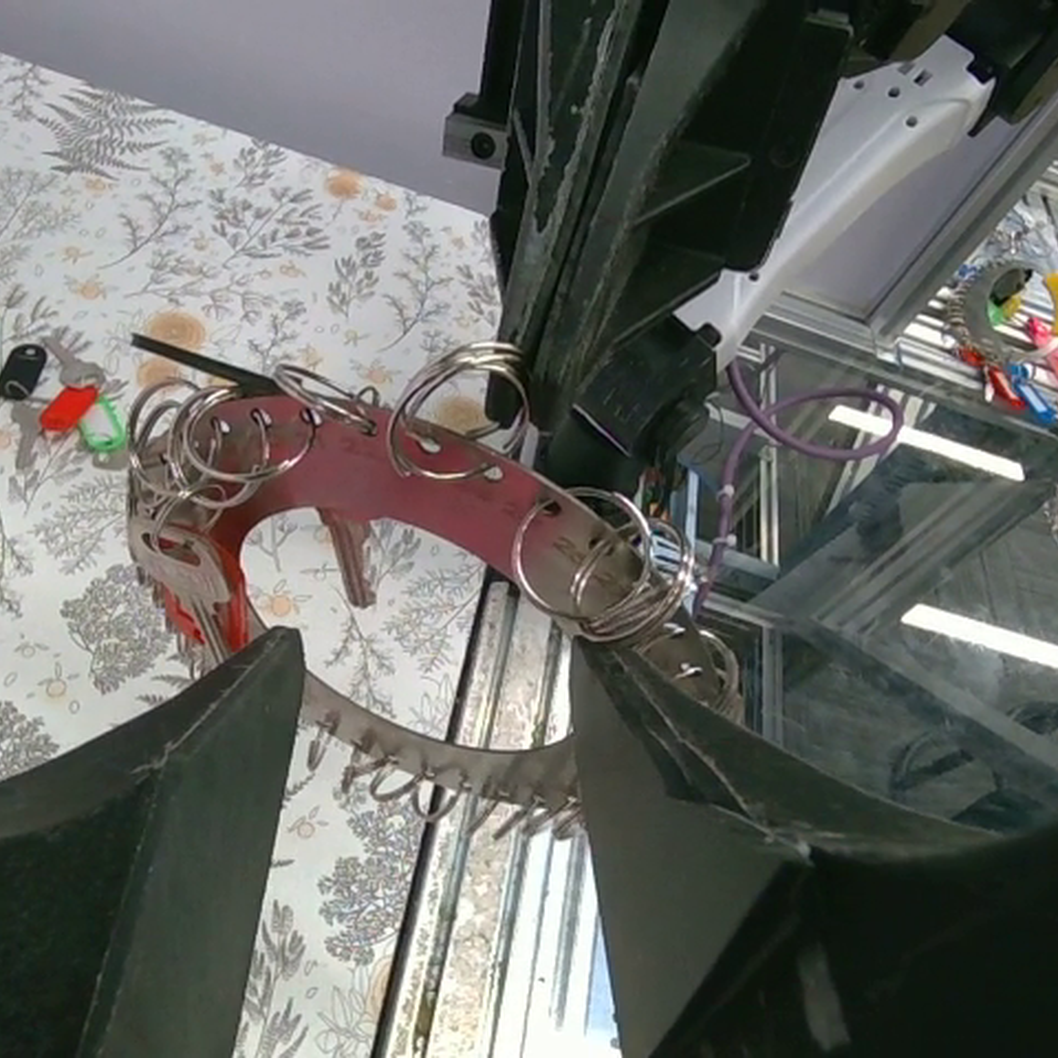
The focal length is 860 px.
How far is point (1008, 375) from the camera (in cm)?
77.6
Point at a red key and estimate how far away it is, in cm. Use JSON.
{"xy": [67, 408], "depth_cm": 51.3}
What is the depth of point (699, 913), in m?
0.08
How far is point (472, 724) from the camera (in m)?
0.47
